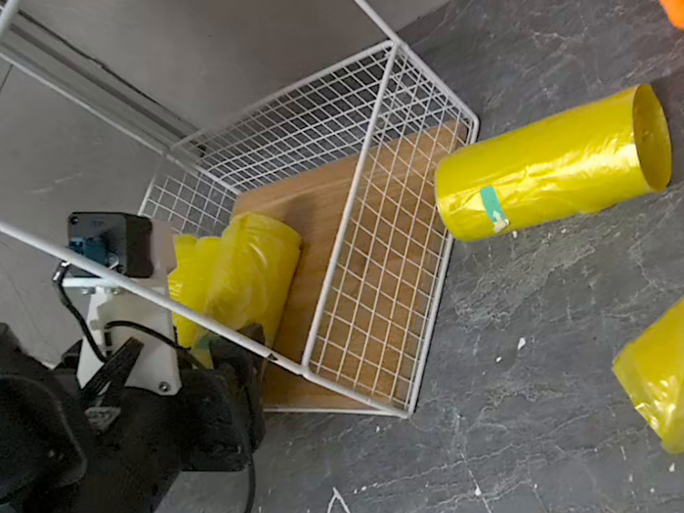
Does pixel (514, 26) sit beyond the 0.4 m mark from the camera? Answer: Yes.
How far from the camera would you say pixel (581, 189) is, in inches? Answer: 12.5 in.
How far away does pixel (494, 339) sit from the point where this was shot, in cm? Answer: 36.4 cm.
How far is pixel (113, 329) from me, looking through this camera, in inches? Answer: 15.0 in.
